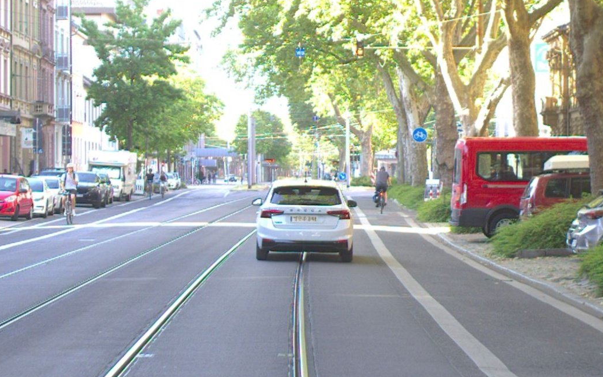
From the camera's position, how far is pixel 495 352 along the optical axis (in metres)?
17.9

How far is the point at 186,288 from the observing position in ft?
85.5

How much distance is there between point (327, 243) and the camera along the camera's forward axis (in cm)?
3401

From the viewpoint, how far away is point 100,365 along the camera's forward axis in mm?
15885

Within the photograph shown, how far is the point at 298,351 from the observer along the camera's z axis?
56.5ft

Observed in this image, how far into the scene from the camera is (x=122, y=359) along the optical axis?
16519 mm

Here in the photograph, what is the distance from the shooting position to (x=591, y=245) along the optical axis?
33730 mm

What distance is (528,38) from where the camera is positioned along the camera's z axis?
53328 millimetres

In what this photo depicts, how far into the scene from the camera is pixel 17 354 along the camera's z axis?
668 inches
